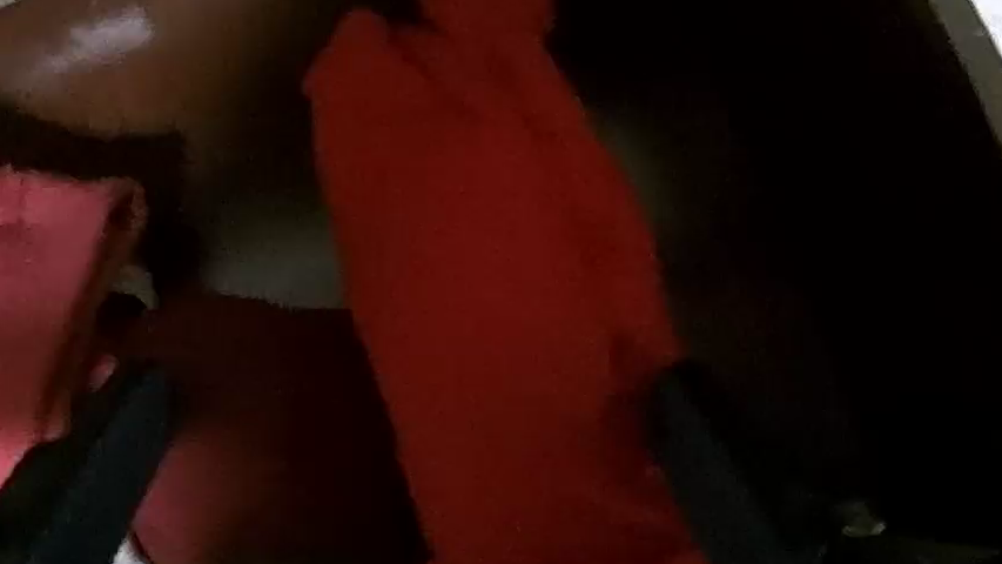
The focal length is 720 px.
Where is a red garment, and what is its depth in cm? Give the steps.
Position in the image: (502, 276)
Opposite edges: (386, 399), (670, 325)
Size in the image = √((670 − 386)² + (399 − 325)²) = 293 px
Actual size ≈ 5.2 cm
Distance from the camera = focal length × actual size ÷ size in the image = 720 × 5.2 ÷ 293 = 12.8 cm
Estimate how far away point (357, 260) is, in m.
0.134
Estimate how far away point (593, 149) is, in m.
0.132
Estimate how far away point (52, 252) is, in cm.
12.4
